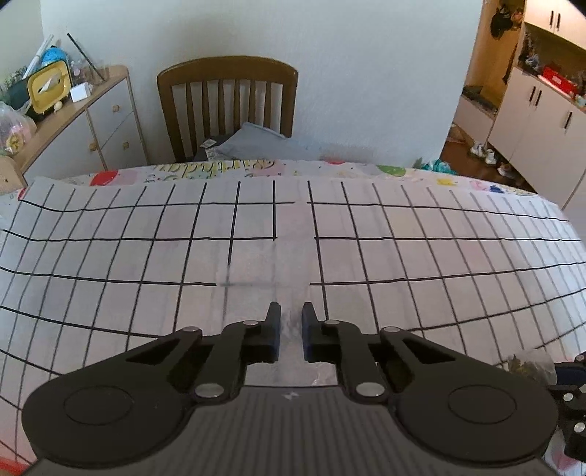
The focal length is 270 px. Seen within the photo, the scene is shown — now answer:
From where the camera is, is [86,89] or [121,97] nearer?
[86,89]

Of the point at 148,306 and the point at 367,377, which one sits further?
the point at 148,306

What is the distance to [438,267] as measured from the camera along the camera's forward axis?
0.235 metres

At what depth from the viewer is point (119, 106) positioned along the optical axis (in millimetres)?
667

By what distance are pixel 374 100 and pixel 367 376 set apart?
1.058 metres

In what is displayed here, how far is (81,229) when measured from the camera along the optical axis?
24.1 centimetres

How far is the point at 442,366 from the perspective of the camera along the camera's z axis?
0.201 feet

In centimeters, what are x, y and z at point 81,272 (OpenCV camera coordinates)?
(-20.1, 2.8, 20.7)

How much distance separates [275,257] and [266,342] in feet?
0.477

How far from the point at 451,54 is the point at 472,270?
39.68 inches

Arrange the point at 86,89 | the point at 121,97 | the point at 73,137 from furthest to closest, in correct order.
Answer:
the point at 121,97 > the point at 86,89 > the point at 73,137

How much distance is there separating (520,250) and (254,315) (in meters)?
0.326

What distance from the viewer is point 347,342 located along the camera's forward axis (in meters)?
0.084

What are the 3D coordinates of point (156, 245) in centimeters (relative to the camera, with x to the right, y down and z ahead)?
(-12.5, 0.1, 23.5)

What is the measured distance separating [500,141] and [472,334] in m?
2.474

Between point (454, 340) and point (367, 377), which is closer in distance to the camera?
point (367, 377)

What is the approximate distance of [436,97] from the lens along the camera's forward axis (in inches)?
34.94

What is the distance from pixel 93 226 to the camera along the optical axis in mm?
245

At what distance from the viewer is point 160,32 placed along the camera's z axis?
612mm

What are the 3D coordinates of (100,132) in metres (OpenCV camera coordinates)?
(-0.528, -0.310, 0.580)

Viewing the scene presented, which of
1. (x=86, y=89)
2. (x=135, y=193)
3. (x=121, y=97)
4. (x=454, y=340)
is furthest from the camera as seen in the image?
(x=121, y=97)

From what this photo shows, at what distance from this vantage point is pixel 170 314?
193 mm

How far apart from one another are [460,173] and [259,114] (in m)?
1.723
